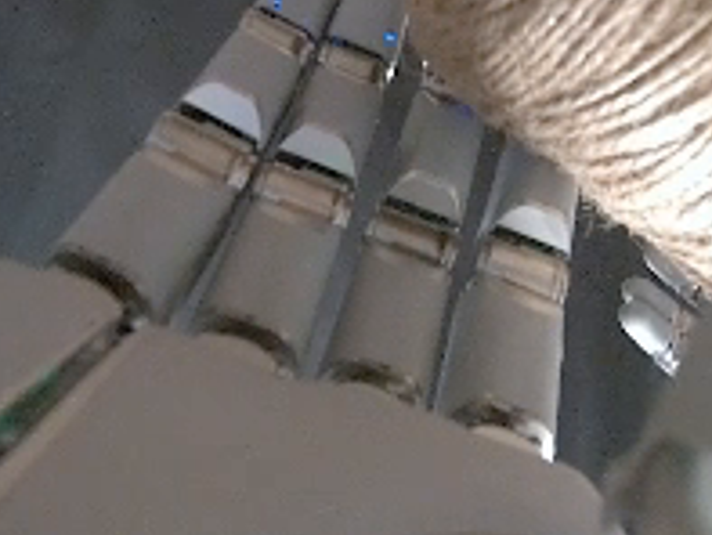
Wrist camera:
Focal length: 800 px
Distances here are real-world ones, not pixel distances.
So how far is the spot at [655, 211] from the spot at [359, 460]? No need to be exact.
7 centimetres
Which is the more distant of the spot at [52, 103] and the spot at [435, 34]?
The spot at [52, 103]
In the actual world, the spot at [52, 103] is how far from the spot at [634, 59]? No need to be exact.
47 centimetres
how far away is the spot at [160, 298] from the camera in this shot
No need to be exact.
9 centimetres
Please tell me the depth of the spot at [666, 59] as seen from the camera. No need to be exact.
10 centimetres
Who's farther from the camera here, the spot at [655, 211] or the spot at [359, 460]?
The spot at [655, 211]
